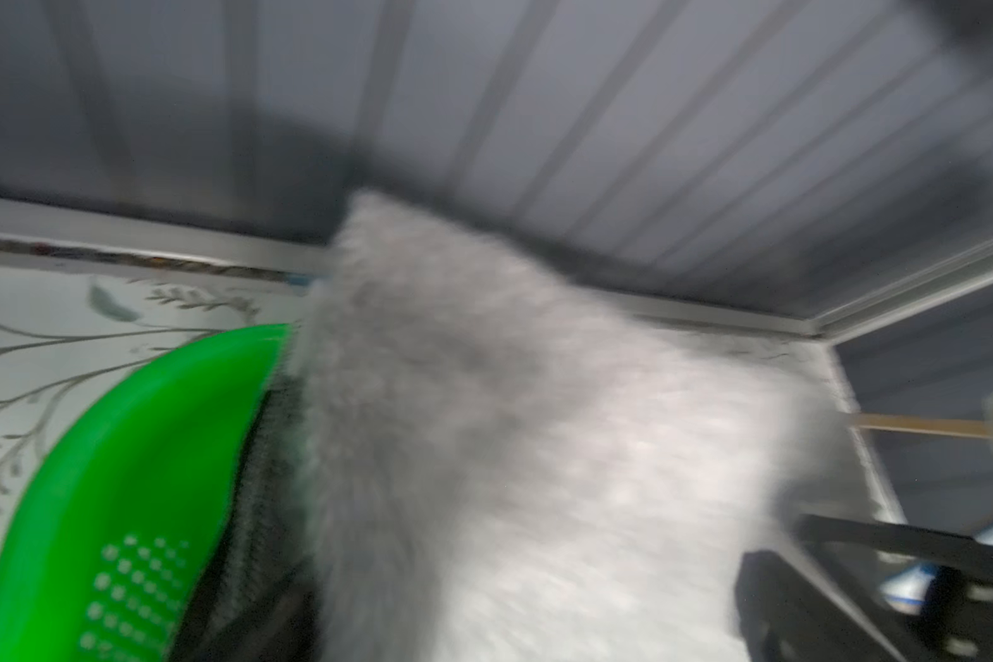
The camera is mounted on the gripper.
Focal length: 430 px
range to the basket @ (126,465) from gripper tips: 13 cm
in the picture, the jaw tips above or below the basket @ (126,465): below
